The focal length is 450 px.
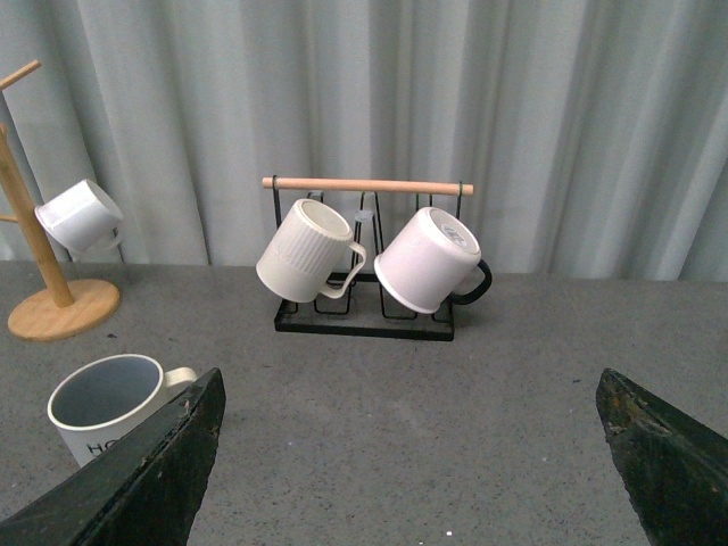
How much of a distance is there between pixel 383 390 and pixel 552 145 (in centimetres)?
39.6

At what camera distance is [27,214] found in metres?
0.537

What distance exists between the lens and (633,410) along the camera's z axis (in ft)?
0.283

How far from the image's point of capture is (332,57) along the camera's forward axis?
1.892ft

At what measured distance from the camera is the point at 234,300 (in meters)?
0.637

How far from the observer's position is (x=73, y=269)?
2.366ft

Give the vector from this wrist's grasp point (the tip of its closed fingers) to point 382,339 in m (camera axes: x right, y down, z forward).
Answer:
(0.015, 0.054, 0.463)

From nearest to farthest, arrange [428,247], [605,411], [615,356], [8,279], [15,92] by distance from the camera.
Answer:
[605,411], [428,247], [615,356], [15,92], [8,279]

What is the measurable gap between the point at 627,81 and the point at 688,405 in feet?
1.323

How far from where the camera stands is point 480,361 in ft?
1.729

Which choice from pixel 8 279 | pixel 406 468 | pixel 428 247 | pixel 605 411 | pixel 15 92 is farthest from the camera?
pixel 8 279

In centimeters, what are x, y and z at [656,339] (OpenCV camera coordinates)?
(36.5, 7.7, 56.1)

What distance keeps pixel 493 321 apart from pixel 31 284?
0.677m

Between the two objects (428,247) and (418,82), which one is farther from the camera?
(418,82)

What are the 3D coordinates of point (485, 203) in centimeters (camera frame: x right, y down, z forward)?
(18.5, -11.5, 69.4)

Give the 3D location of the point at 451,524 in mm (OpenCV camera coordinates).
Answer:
(69, 197, 359)

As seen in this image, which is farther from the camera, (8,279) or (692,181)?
(8,279)

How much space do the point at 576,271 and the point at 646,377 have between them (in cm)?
25.4

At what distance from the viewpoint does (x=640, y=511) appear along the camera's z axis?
0.085 m

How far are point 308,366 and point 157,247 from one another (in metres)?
0.361

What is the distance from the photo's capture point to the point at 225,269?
0.718m

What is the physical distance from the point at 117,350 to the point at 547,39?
64.9 cm

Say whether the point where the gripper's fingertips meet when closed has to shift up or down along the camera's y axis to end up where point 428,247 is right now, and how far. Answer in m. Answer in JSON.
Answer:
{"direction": "up", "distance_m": 0.054}

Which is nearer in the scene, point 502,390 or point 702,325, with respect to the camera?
point 502,390

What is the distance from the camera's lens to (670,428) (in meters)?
0.078

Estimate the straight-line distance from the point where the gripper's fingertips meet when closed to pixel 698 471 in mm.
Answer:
54

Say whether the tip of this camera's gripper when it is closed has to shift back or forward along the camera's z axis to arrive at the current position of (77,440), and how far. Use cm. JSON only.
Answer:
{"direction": "forward", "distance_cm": 22.9}
